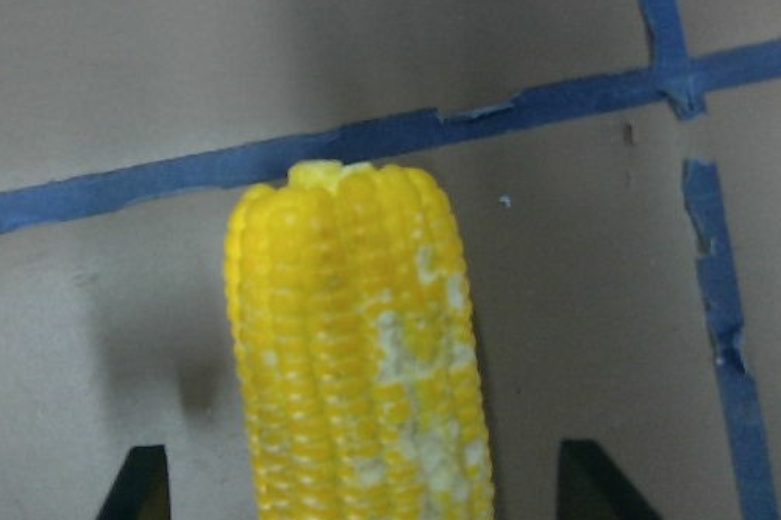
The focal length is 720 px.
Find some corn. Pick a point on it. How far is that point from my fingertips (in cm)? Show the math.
Where the fingertips would meet: at (358, 468), depth ≈ 16.0 cm
Corn: at (349, 284), depth ≈ 13.8 cm
Ahead = object depth − fingertip depth = 13.8 − 16.0 = -2.2 cm
Right of the fingertips ≈ -0.3 cm
Down from the fingertips ≈ -4.3 cm
Distance = √(ahead² + right² + down²) = √((-2.2)² + (-0.3)² + (-4.3)²) = 4.8 cm
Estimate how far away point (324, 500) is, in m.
0.139
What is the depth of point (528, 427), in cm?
18.4
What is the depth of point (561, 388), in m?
0.184
